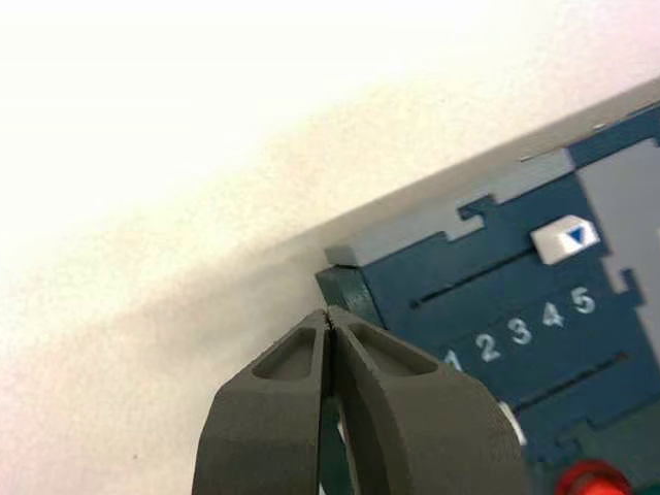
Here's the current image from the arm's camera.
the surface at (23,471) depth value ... 241 mm
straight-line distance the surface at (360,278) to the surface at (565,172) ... 101 mm
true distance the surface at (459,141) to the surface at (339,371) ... 209 mm
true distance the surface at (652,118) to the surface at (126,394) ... 302 mm
